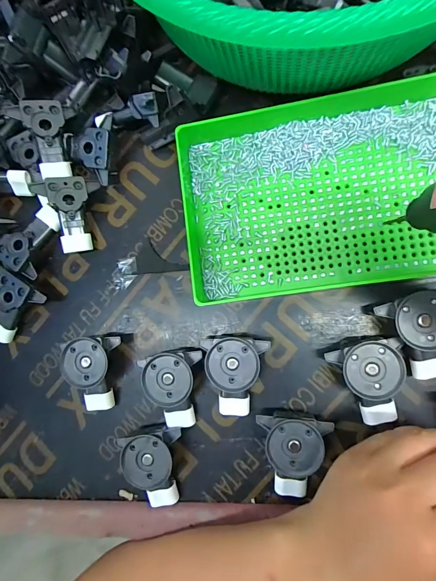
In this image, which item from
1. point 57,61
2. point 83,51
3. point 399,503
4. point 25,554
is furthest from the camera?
point 25,554

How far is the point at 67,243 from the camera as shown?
0.288m

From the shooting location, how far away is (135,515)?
277 mm

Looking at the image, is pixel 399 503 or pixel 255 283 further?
pixel 255 283

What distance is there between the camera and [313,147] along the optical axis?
0.262 m

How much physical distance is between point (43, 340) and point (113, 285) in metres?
0.088

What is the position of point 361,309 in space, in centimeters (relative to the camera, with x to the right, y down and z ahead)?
(12.0, 1.6, 26.6)

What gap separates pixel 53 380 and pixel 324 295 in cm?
26.5

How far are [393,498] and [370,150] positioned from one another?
0.243 metres

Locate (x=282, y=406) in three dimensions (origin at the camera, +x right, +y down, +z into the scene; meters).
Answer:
(0.055, 0.099, 0.271)

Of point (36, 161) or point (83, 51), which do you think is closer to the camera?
point (83, 51)

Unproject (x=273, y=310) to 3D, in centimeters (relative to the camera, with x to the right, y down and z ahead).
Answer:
(4.8, 1.8, 27.8)

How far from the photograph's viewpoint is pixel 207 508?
0.889 ft

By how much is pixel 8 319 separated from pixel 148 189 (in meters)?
0.181

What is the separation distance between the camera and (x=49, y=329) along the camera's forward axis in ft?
1.001

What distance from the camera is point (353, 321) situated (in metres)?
0.266

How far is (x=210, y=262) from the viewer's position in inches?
10.78

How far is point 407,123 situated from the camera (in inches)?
9.98

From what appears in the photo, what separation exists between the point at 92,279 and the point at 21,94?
173 mm

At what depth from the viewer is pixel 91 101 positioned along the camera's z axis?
0.949 ft

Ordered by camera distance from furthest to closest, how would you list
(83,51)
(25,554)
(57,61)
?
(25,554) > (57,61) > (83,51)

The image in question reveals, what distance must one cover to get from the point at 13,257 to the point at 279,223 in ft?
0.797

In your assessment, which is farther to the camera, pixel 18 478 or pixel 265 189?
pixel 18 478
